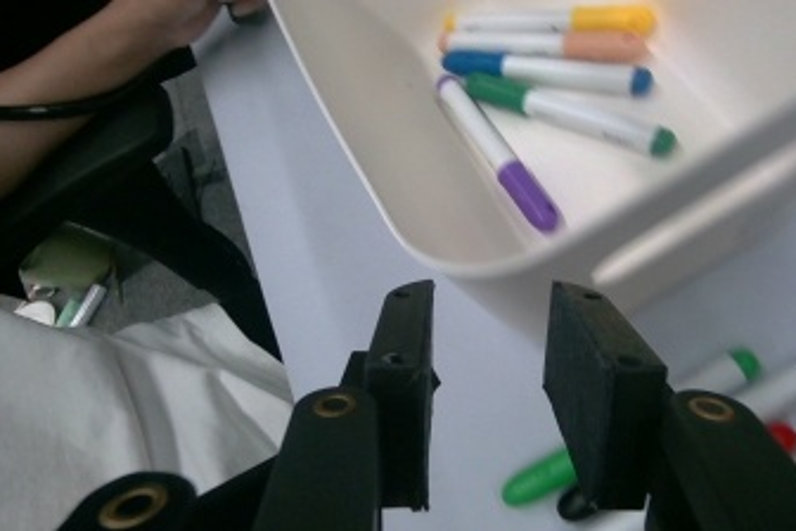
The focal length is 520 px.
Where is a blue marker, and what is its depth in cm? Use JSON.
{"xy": [605, 77], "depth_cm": 29.4}
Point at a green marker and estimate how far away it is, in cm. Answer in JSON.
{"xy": [645, 136], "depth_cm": 27.5}
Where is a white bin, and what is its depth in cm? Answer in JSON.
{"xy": [771, 67], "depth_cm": 24.6}
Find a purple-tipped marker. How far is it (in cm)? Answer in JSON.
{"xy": [515, 178], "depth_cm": 29.6}
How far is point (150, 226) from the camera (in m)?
0.525
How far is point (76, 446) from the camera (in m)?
0.365
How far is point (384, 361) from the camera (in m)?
0.076
